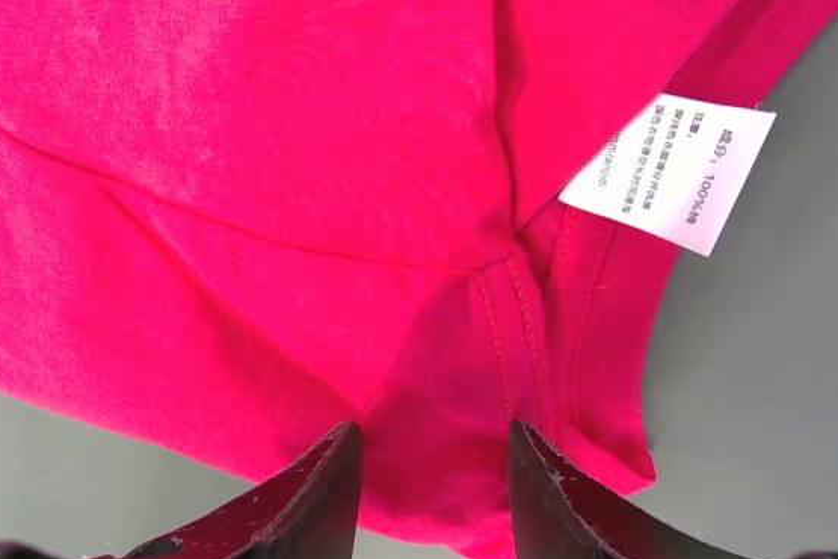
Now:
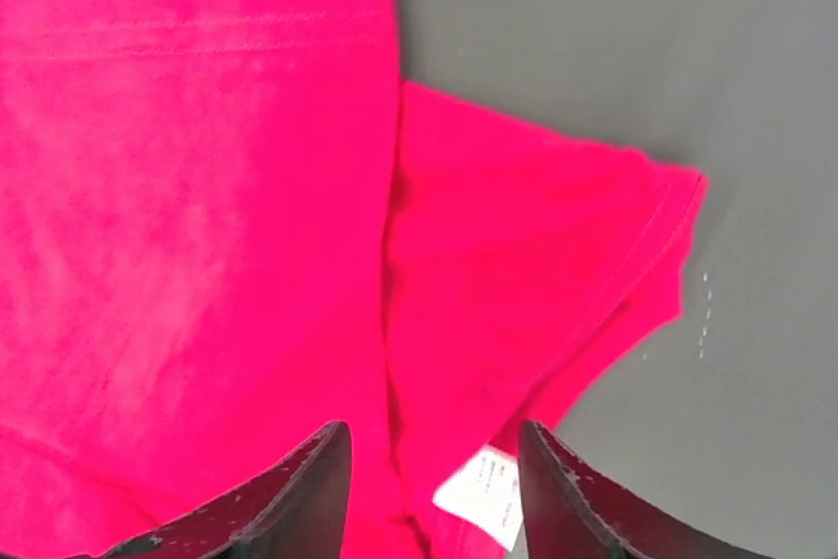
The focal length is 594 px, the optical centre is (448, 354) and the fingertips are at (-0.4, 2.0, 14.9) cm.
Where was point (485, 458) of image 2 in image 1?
[663, 108]
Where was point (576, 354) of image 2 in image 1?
out of view
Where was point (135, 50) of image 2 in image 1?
out of view
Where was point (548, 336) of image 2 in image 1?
out of view
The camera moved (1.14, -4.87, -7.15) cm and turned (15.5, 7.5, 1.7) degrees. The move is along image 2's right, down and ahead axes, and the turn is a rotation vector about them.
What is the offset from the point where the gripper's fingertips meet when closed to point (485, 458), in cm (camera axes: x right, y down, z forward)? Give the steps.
Match in image 1: (663, 108)
Lens distortion: small
Without the rotation = (663, 108) rotated by (-15.5, -7.5, -1.7) degrees = (562, 282)
Disparity in y = 282 - 458 = -176 px
Pixels from centre = 282 - 354 = -72 px
Depth = (focal length × move down - pixels from centre × move ahead) / disparity = (594 × (-4.87) - (-72) × (-7.15)) / (-176) = (-2892.78 - 514.8) / (-176) = -3407.58 / (-176) = 19.4 cm
Right of the camera = (x - centre x) × depth / focal length = (485 - 448) × 19.4 / 594 = 1.2 cm
Down from the camera = (y - centre y) × depth / focal length = (458 - 354) × 19.4 / 594 = 3.4 cm
Offset = (right, down, depth) - fingertips = (1.2, 3.4, 19.4) - (-0.4, 2.0, 14.9) = (1.6, 1.4, 4.5) cm
Between the fingers? no
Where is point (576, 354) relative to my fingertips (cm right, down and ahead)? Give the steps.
Match in image 1: out of view, so can't triangulate
Depth by eye ≈ 19.3 cm
Right of the camera = (x - centre x) × depth / focal length = (576 - 448) × 19.3 / 594 = 4.2 cm
Down from the camera = (y - centre y) × depth / focal length = (354 - 354) × 19.3 / 594 = 0.0 cm
Offset = (right, down, depth) - fingertips = (4.2, 0.0, 19.3) - (-0.4, 2.0, 14.9) = (4.6, -2.0, 4.4) cm
Between the fingers? no
